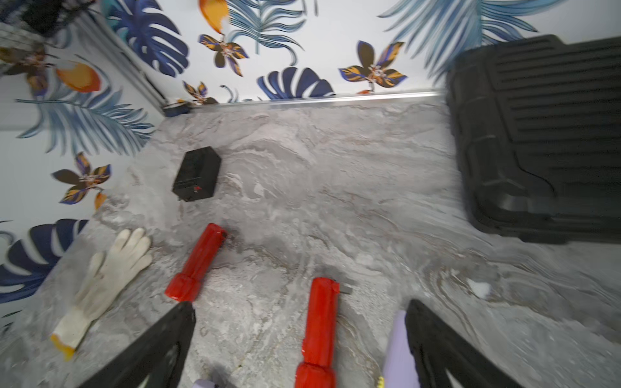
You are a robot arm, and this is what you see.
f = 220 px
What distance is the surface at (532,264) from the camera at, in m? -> 0.251m.
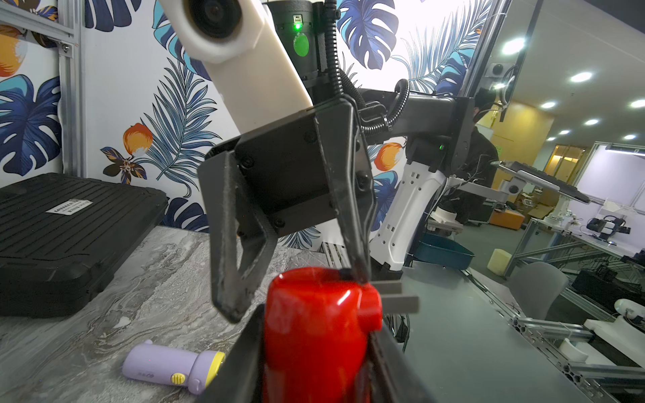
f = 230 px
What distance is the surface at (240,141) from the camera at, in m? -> 0.133m.
